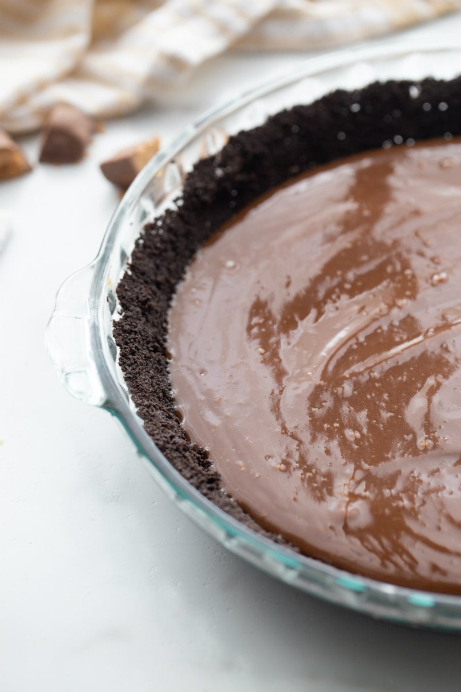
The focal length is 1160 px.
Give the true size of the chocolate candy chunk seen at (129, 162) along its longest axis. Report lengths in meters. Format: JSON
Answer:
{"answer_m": 0.025}
